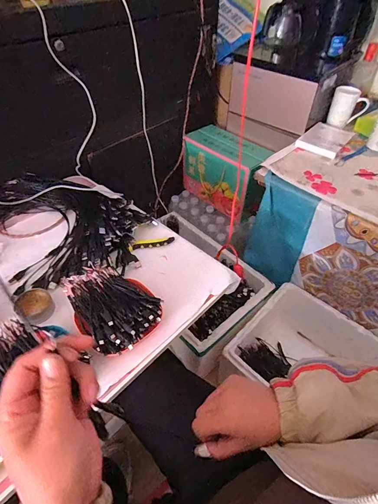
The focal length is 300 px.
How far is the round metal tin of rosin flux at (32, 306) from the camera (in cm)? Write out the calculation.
Opposite edges: (17, 313), (51, 297)
Physical size: about 7.0 cm
Size in the image = sqrt((51 - 17)^2 + (313 - 297)^2) = 38 px
Distance from the camera = focal length * physical size / size in the image = 300 * 7.0 / 38 = 55.3 cm
